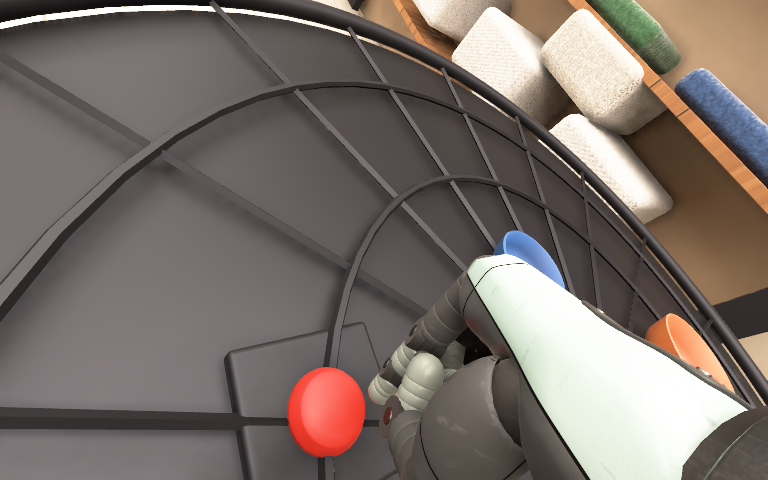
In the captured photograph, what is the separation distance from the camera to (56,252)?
0.190 meters

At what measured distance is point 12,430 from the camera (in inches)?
5.84

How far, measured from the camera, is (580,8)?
4.066ft

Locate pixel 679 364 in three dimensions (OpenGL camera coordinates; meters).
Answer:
(0.061, -0.026, -0.070)

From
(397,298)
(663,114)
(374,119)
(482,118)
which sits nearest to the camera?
(397,298)

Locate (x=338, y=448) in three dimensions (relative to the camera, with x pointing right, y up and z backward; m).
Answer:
(-0.026, -0.118, -0.193)

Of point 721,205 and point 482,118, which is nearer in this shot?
point 482,118

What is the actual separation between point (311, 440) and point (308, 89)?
34.5cm

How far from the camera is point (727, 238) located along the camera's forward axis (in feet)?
4.052

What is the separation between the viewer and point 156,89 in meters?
0.285

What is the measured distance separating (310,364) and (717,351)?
828mm

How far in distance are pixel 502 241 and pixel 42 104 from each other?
1.336ft

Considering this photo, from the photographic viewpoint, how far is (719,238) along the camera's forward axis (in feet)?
4.105

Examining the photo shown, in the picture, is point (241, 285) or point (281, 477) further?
point (241, 285)

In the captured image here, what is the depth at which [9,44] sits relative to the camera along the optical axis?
23.7 centimetres

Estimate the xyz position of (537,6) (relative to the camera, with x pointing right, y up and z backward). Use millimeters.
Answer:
(781, 1188, -1738)

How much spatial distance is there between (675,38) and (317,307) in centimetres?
180.1

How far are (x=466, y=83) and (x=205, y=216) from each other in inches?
24.59

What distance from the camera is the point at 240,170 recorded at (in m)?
0.288

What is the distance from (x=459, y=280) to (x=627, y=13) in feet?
4.970

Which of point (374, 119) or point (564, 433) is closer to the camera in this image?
point (564, 433)

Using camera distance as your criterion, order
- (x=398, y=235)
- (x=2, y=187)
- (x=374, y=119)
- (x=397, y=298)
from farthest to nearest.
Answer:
(x=374, y=119)
(x=398, y=235)
(x=397, y=298)
(x=2, y=187)

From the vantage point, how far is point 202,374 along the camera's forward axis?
0.197 meters
